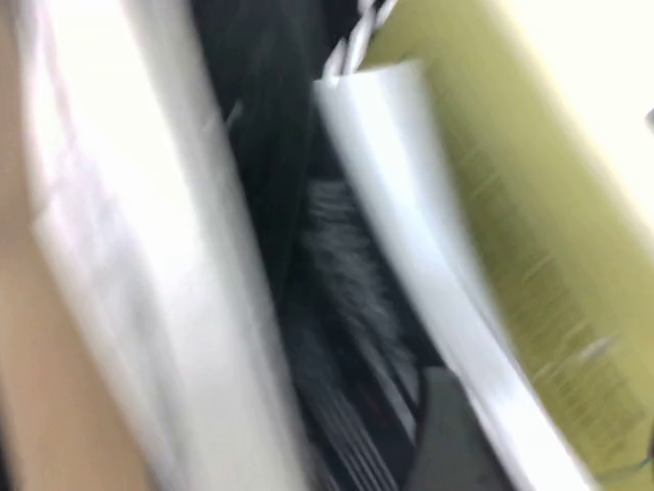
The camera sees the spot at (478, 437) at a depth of 84 millimeters.
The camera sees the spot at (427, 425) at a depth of 89 millimeters.
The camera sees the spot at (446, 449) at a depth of 82 millimeters.
